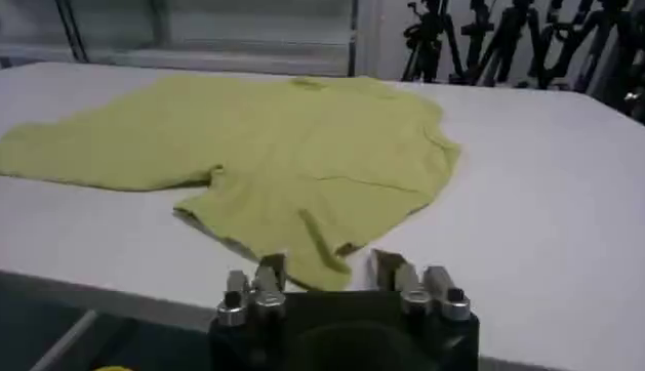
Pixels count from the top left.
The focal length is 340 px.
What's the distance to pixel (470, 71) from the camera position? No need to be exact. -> 46 in
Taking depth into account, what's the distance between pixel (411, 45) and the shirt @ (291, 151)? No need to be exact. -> 36 in
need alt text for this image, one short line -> Gripper facing a yellow-green shirt laid out on a white table.
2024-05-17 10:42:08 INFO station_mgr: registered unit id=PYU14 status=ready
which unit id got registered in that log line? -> The registered unit id is PYU14.
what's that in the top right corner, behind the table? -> a row of black tripods
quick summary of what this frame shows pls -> A yellow-green shirt is spread on a white table in front of a black gripper, with black tripods in the background.
